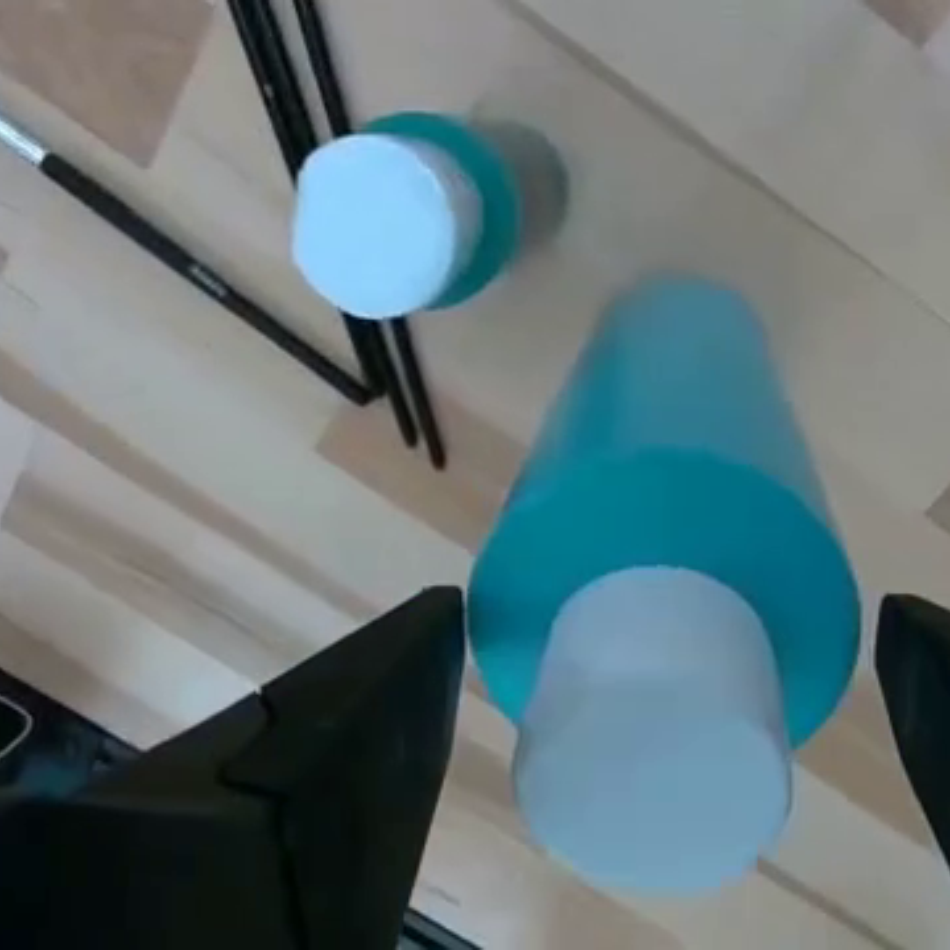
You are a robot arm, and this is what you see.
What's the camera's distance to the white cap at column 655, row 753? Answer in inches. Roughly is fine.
~3 inches
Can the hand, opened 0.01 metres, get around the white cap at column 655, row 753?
no
